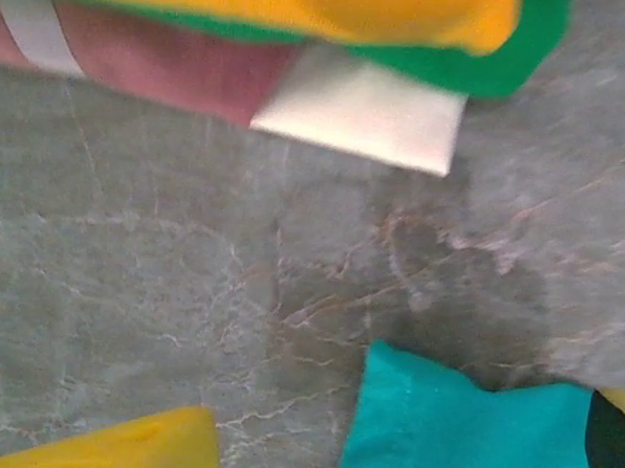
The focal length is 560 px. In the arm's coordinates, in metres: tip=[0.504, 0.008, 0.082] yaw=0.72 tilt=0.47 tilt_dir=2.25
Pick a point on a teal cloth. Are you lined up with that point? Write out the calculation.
Teal cloth: at (452, 467)
Where the gripper would land: (398, 348)
Error right in the picture ≈ 0.014 m
Error up in the picture ≈ -0.032 m
Picture right, in the arm's axes = (cos(yaw), sin(yaw)) = (cos(0.72), sin(0.72)) = (0.752, 0.659)
Picture up, in the arm's axes = (-sin(yaw), cos(yaw)) = (-0.659, 0.752)
Move = error right × picture right + error up × picture up = 0.014 × (0.752, 0.659) + (-0.032) × (-0.659, 0.752) = (0.032, -0.015) m
New position = tip + move = (0.504, 0.008) + (0.032, -0.015) = (0.536, -0.007) m
Length of the move = √(0.032² + (-0.015)²) = 0.035 m
Lined up (within 0.02 m)? 0.035 ≥ 0.02, so no
